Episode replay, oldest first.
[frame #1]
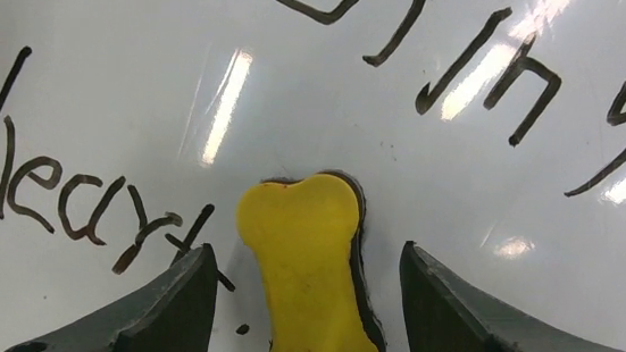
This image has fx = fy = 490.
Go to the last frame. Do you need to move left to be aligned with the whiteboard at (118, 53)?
Yes.
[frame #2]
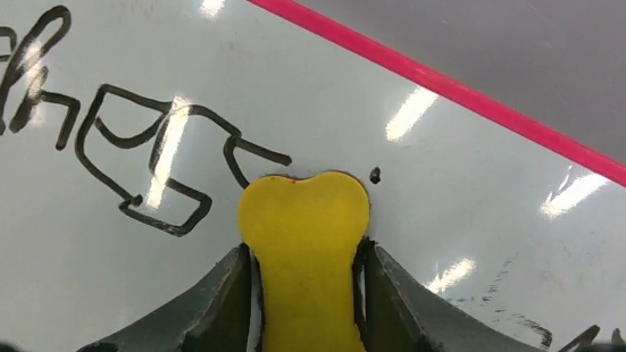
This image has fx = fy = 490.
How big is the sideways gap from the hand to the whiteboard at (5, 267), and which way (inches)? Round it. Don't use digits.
Four inches to the left.
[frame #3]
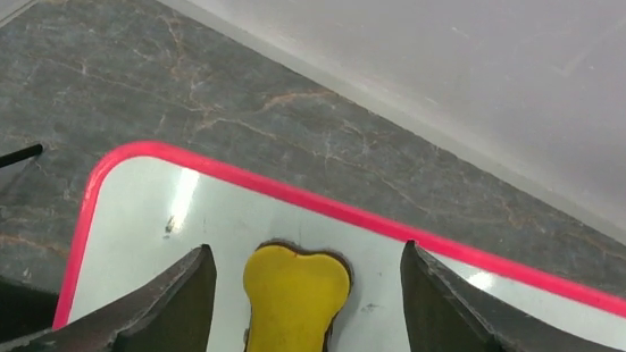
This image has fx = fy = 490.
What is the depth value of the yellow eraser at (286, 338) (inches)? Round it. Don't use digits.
Seven inches.
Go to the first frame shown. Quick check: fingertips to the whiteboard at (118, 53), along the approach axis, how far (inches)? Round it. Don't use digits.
Two inches.
